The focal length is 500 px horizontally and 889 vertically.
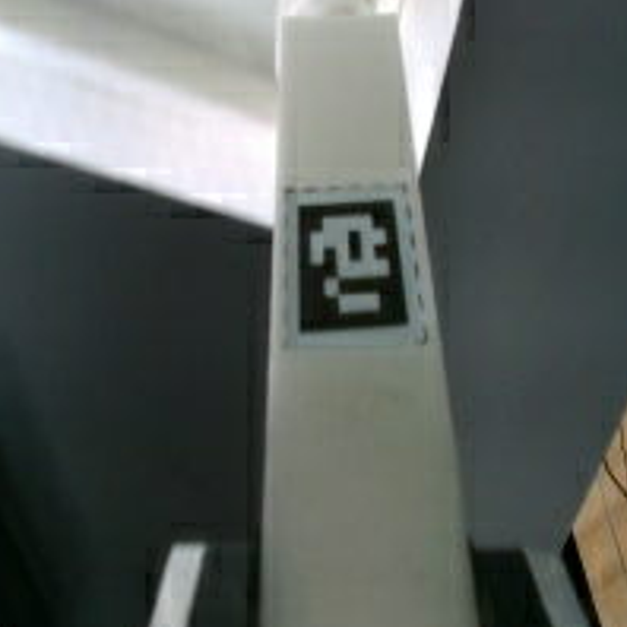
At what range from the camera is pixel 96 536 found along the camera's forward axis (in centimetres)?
32.5

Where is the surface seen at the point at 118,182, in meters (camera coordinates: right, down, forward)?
(-0.091, -0.034, 0.236)

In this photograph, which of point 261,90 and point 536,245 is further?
point 536,245

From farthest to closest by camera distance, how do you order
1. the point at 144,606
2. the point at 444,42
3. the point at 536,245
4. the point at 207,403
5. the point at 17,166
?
1. the point at 144,606
2. the point at 207,403
3. the point at 536,245
4. the point at 17,166
5. the point at 444,42

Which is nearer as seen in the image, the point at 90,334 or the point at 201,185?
the point at 201,185

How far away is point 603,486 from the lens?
1.35 metres

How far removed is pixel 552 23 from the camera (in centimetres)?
21.7

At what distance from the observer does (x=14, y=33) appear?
18.3 cm

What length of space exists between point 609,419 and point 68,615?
367 millimetres

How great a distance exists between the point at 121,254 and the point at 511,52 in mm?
191

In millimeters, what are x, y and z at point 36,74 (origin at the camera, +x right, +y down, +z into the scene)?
(-101, -49, 187)

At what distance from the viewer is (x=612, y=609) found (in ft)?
5.08

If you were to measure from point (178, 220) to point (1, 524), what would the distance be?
17.7 centimetres

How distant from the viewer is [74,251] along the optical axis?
0.25 metres

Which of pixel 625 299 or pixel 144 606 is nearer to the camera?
pixel 625 299

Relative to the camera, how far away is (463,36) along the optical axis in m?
0.22

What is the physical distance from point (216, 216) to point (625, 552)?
1611 millimetres

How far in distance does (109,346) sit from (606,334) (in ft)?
0.91

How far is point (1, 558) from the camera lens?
0.31 metres

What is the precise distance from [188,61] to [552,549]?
30.9cm

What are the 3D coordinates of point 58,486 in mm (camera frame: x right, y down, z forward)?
(-153, 59, 307)

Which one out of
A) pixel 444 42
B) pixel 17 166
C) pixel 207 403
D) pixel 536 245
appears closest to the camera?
pixel 444 42

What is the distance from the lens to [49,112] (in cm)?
19.2
